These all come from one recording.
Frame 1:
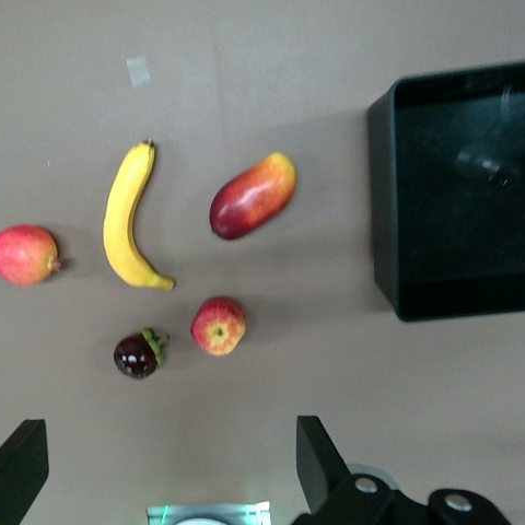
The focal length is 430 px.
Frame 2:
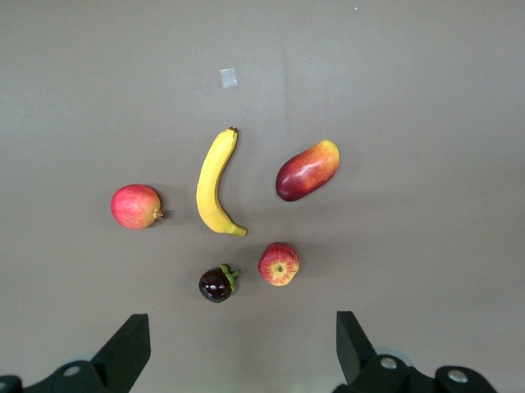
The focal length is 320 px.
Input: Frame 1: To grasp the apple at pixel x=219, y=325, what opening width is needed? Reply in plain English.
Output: The span of the apple at pixel x=219, y=325 from edge to edge is 65 mm.
